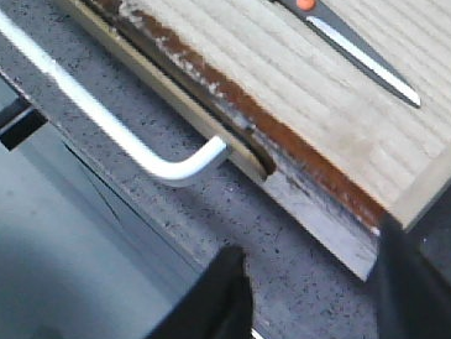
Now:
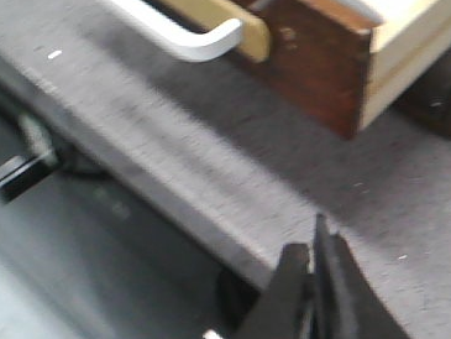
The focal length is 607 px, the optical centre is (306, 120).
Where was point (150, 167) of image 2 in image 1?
[140, 209]
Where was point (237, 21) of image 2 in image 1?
[220, 142]
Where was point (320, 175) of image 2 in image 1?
hidden
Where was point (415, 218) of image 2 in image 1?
hidden
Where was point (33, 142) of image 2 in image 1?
hidden
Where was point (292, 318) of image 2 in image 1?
on the gripper
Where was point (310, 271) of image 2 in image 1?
on the gripper
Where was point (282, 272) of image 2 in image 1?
on the gripper
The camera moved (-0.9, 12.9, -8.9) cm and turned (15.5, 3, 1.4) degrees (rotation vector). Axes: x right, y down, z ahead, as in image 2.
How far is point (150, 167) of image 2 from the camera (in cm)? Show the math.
Same point in image 1: (140, 209)
Lens distortion: small
Corrected for the turn = (140, 209) rotated by (-15.5, -3, -1.4) degrees = (94, 396)
Disparity in y = 396 - 167 = 229 px
Pixels from centre = 396 - 120 = 276 px
Depth = (focal length * move down - pixels from centre * move ahead) / disparity = (607 * 12.9 - 276 * (-8.9)) / 229 = (7830.3 - (-2456.4)) / 229 = 10286.7 / 229 = 44.9 cm
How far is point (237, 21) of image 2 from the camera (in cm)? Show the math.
Same point in image 1: (220, 142)
Lens distortion: small
Corrected for the turn = (220, 142) rotated by (-15.5, -3, -1.4) degrees = (185, 316)
Disparity in y = 316 - 21 = 295 px
Pixels from centre = 316 - 120 = 196 px
Depth = (focal length * move down - pixels from centre * move ahead) / disparity = (607 * 12.9 - 196 * (-8.9)) / 295 = (7830.3 - (-1744.4)) / 295 = 9574.7 / 295 = 32.5 cm
